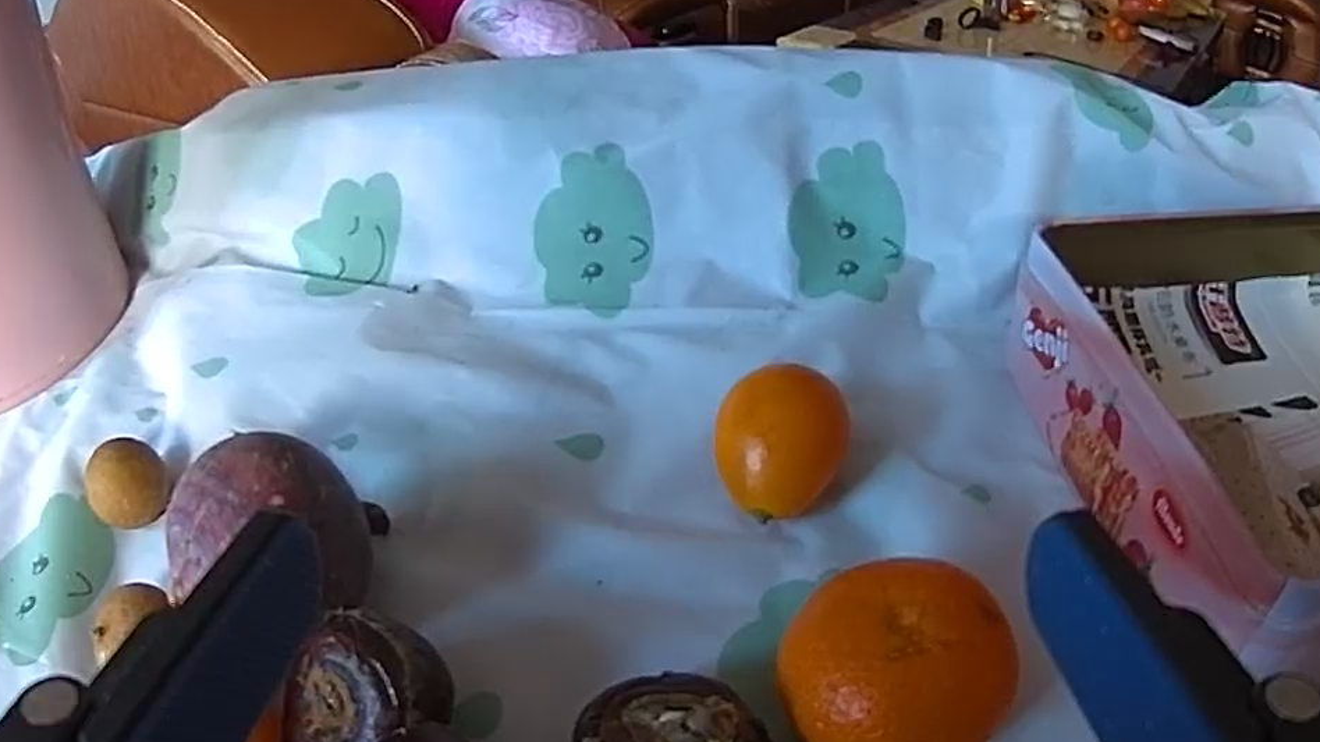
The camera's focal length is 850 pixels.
If each half of the frame held a separate inventory, which half's inventory, left or right, would contain the large orange near [898, 668]?
(A) left
(B) right
Answer:
B
If the items were numbered upward starting from the bottom of the picture, which of the smaller orange near [780, 441] or the large orange near [898, 668] gets the smaller number?
(A) the large orange
(B) the smaller orange
Answer:
A
If you scatter-plot the objects' pixel coordinates on matplotlib's default y-up axes without inverting them, which of the smaller orange near [780, 441] or the large orange near [898, 668] is plotted higher?
(A) the smaller orange
(B) the large orange
Answer:
B
Flicking between left and right images of a stereo camera here, which would appear to jump less: the smaller orange near [780, 441] or the large orange near [898, 668]?
(A) the large orange
(B) the smaller orange
Answer:
B
A laser rangefinder at the camera fires one pulse that strikes both the large orange near [898, 668] and the smaller orange near [780, 441]. Does the reflection off the large orange near [898, 668] come back earlier?
(A) no
(B) yes
Answer:
B
